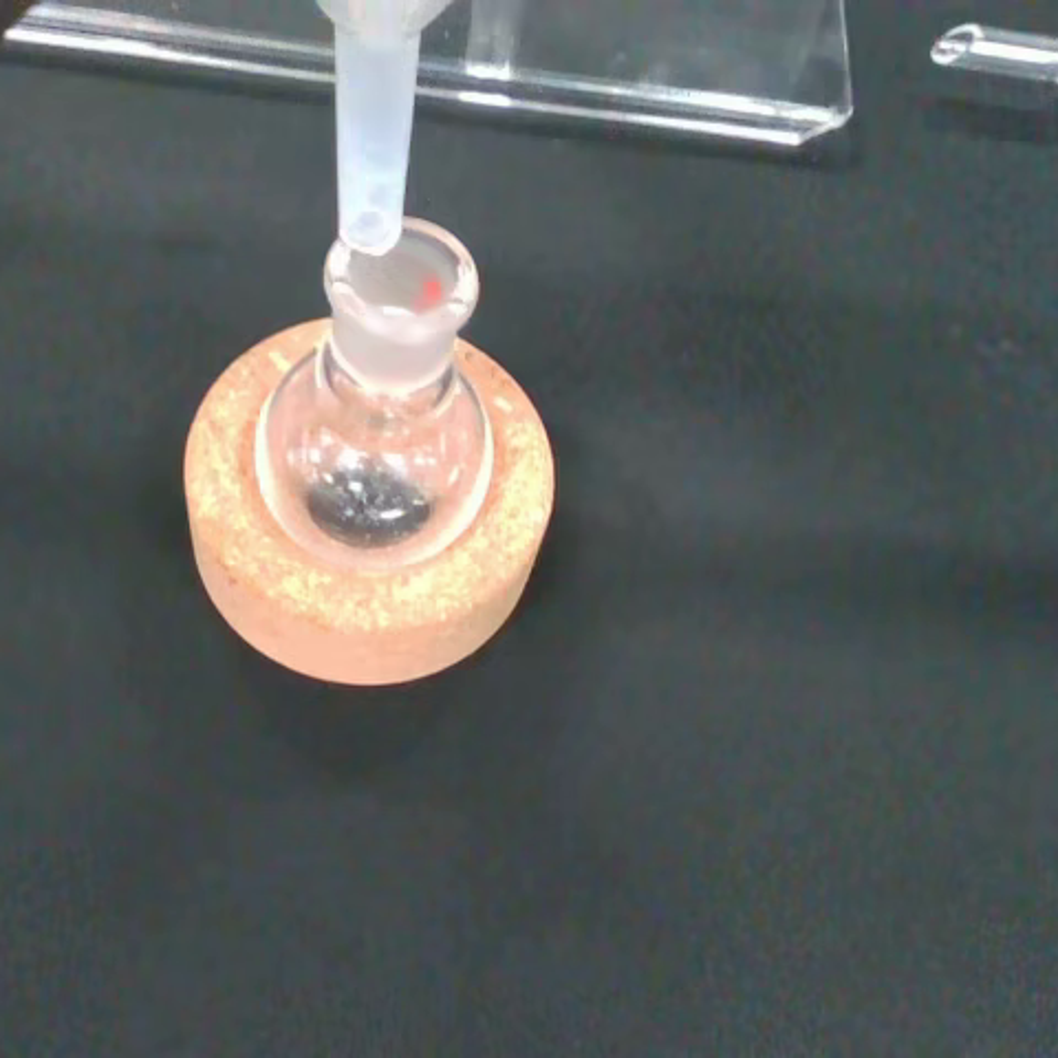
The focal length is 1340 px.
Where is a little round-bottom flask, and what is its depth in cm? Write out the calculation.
Location: (373, 446)
Edges: (266, 407), (472, 388)
Apparent span = √((472 − 266)² + (407 − 388)²) = 207 px
Real span ≈ 4.3 cm
Depth = focal length × real span / apparent span = 1340 × 4.3 / 207 = 27.8 cm
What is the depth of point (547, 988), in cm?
26.8
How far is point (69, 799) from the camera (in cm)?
27.7
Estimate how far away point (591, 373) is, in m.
0.34
